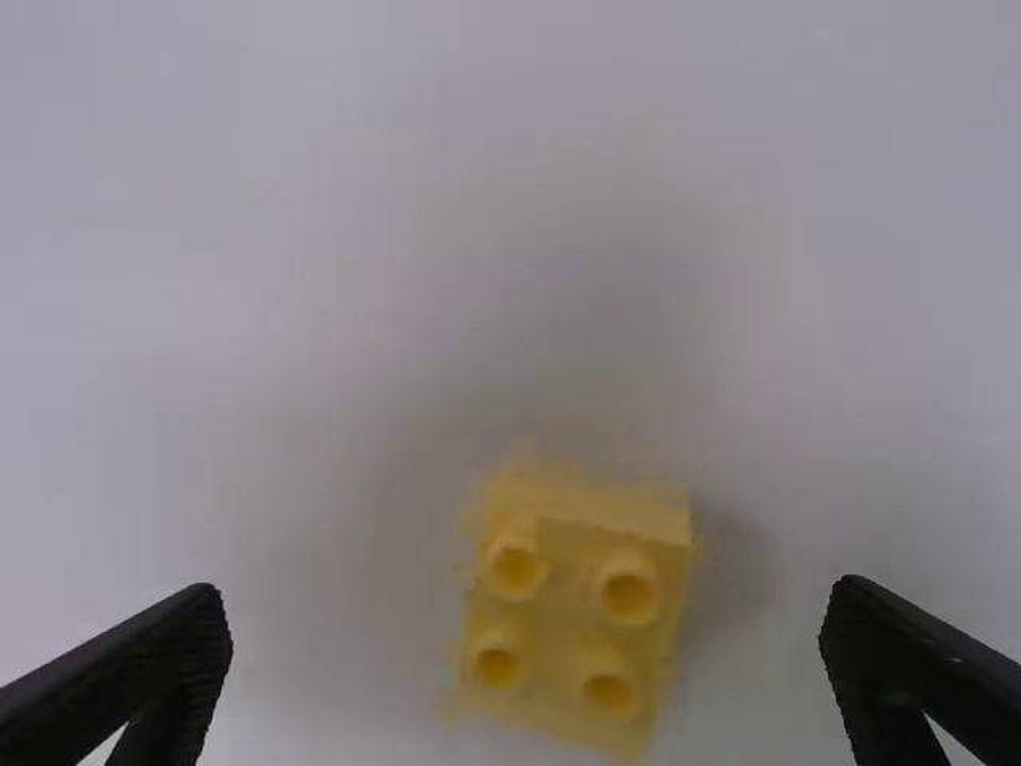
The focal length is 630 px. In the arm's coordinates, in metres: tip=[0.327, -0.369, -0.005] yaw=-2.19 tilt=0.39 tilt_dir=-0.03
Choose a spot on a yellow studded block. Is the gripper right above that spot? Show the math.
Yellow studded block: pixel (562, 631)
Where the gripper would land: (527, 614)
Error right in the image ≈ 0.005 m
Error up in the image ≈ -0.002 m
Image right, in the arm's axes = (cos(yaw), sin(yaw)) = (cos(-2.19), sin(-2.19)) = (-0.580, -0.814)
Image up, in the arm's axes = (-sin(yaw), cos(yaw)) = (0.814, -0.580)
Move = error right × image right + error up × image up = 0.005 × (-0.580, -0.814) + (-0.002) × (0.814, -0.580) = (-0.005, -0.003) m
Target = tip + move = (0.327, -0.369) + (-0.005, -0.003) = (0.322, -0.372) m
Length of the move = √((-0.005)² + (-0.003)²) = 0.006 m
Lined up (within 0.02 m)? 0.006 < 0.02, so yes
